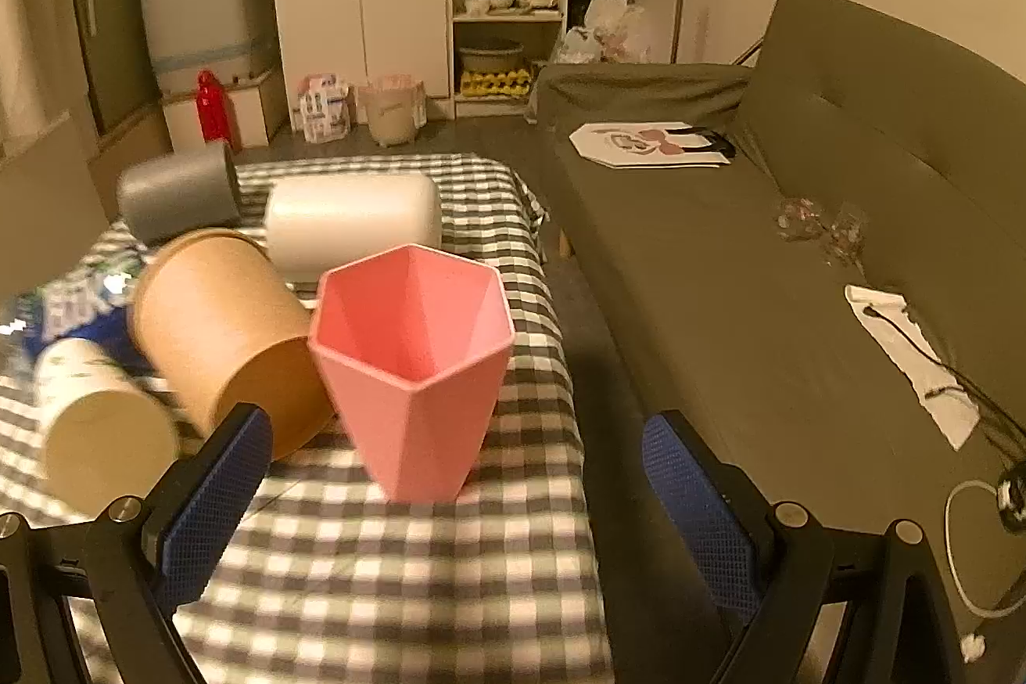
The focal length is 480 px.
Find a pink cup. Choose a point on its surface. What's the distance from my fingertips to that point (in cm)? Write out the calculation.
Where the fingertips would meet: at (464, 407), depth ≈ 12.9 cm
Pink cup: at (410, 343), depth ≈ 20.0 cm
Forward = object depth − fingertip depth = 20.0 − 12.9 = 7.1 cm
Right of the fingertips ≈ -2.2 cm
Down from the fingertips ≈ -0.7 cm
Total distance = √(forward² + right² + down²) = √(7.1² + (-2.2)² + (-0.7)²) = 7.5 cm
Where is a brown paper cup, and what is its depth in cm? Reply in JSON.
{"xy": [218, 322], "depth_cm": 17.9}
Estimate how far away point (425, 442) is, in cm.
15.1
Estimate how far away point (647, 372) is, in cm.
59.6
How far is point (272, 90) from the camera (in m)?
1.850
